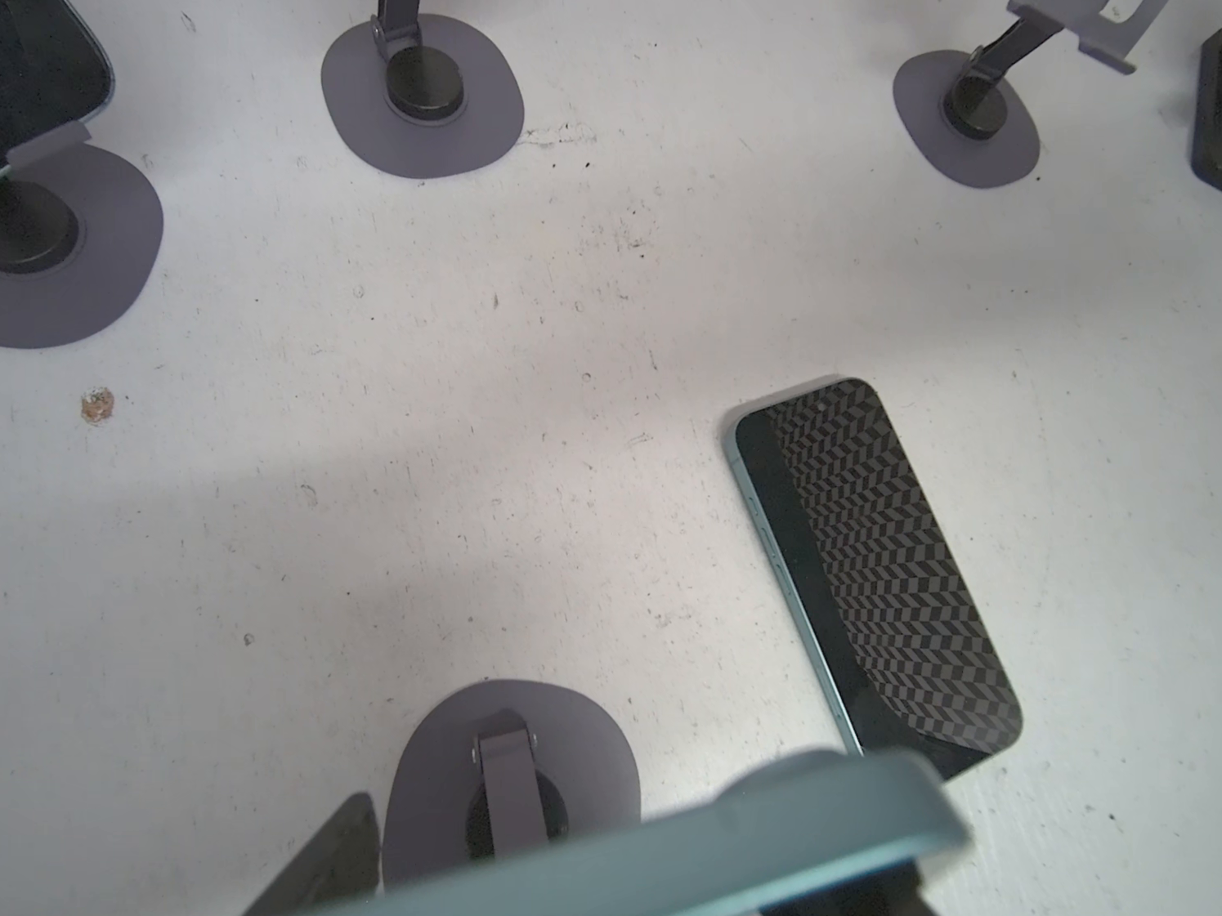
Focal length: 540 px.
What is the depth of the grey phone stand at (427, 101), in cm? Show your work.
True size ≈ 8.7 cm
Opposite edges: (354, 27), (488, 163)
Size in the image = sqrt((488 - 354)^2 + (163 - 27)^2) = 191 px
Depth = focal length * true size / size in the image = 540 * 8.7 / 191 = 24.6 cm
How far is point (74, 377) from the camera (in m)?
0.192
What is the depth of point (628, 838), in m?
0.057
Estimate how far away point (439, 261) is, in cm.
22.7
